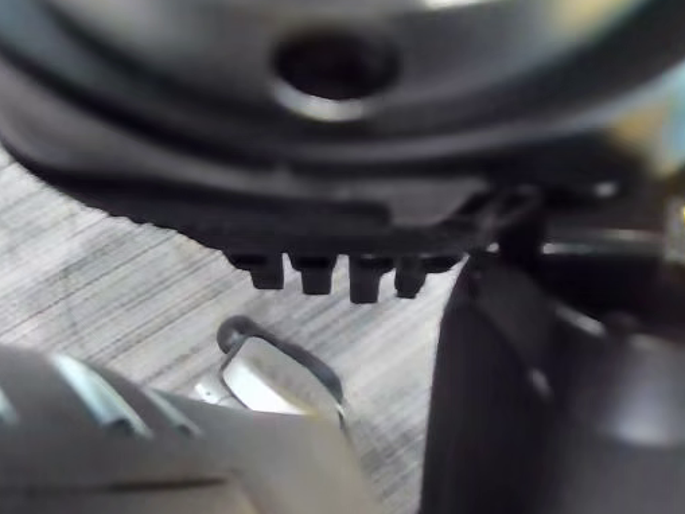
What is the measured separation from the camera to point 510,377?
0.153 feet

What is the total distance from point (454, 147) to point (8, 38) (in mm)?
50

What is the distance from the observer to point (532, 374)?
4.4cm

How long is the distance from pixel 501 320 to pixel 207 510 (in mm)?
99

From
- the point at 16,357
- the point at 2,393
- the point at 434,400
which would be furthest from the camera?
the point at 16,357

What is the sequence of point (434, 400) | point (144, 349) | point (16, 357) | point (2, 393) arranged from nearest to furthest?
point (434, 400), point (2, 393), point (16, 357), point (144, 349)

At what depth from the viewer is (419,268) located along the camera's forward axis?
0.372ft

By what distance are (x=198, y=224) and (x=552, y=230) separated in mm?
51

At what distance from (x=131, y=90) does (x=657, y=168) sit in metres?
0.061

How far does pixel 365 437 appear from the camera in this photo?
1.917 ft

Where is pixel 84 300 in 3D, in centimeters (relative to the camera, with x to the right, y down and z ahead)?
(-35.9, 6.1, 54.8)

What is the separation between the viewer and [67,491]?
0.223 feet

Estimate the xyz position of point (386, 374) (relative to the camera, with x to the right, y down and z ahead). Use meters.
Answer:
(0.067, 0.178, 0.591)

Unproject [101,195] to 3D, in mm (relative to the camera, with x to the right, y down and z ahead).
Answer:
(-35, -9, 58)

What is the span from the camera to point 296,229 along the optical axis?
2.70 inches

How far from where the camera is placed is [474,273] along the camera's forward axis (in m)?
0.054

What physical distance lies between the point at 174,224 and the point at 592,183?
0.060 metres

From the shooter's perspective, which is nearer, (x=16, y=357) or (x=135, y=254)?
(x=16, y=357)

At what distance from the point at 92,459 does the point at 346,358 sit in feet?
1.690

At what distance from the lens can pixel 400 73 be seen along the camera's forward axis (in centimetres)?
4.7

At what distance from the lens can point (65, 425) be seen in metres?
0.085

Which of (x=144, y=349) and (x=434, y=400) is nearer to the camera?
(x=434, y=400)

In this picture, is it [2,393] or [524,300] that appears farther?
[2,393]
